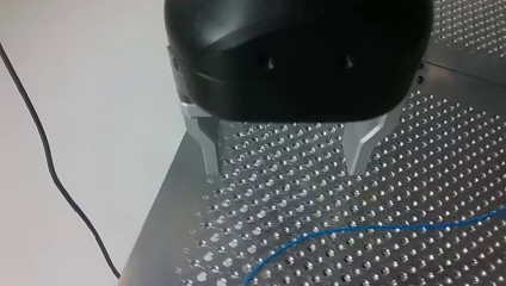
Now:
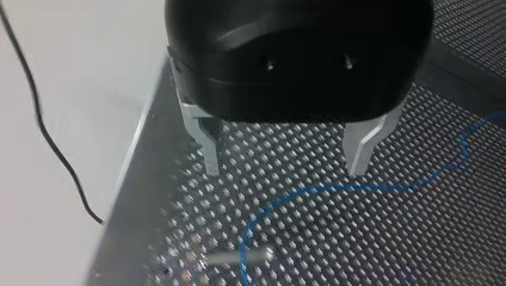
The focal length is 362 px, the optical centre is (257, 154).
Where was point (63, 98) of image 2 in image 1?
[92, 155]
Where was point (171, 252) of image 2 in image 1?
out of view
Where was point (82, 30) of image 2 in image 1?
[119, 95]
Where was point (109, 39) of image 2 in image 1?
[142, 101]
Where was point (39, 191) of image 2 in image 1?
[55, 244]
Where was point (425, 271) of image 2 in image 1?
out of view
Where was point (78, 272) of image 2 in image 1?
out of view
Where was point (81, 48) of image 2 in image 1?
[116, 110]
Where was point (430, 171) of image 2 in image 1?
out of view
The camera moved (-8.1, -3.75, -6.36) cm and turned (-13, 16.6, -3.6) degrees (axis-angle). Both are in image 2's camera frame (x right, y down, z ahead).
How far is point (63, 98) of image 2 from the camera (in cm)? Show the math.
Match in image 1: (92, 155)
Lens distortion: small
Without the rotation = (92, 155) rotated by (13, -16.6, 3.6) degrees = (-65, 45)
Disparity in x = -65 - 63 = -128 px
Pixels from centre = -65 - 257 = -322 px
Depth = (focal length * move right - pixels from centre * move ahead) / disparity = (362 * (-8.1) - (-322) * (-6.36)) / (-128) = (-2932.2 - 2047.92) / (-128) = -4980.12 / (-128) = 38.9 cm
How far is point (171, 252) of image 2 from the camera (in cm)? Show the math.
Match in image 1: out of view, so can't triangulate
Depth: about 38.7 cm
